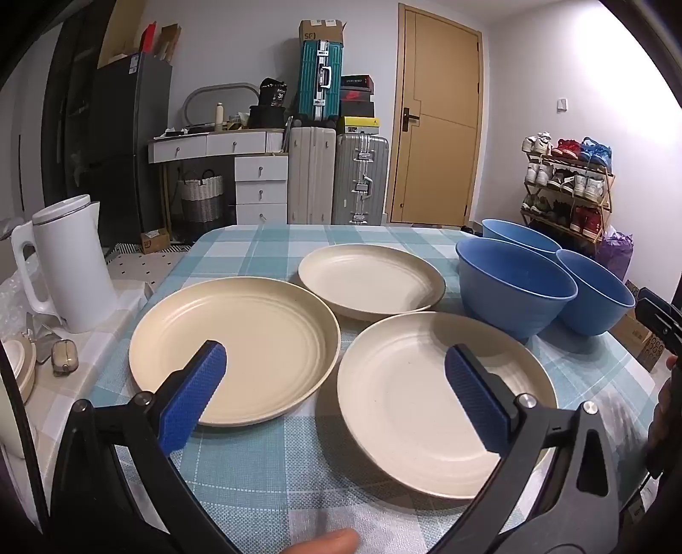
Does the spot at (246, 308) lie beyond 200 millimetres of the camera? Reply YES or NO.

YES

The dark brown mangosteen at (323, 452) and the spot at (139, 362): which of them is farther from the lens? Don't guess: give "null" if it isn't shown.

null

Find any table and give the pixel. Don't guess: give "null" if it isn't shown.

(273, 469)

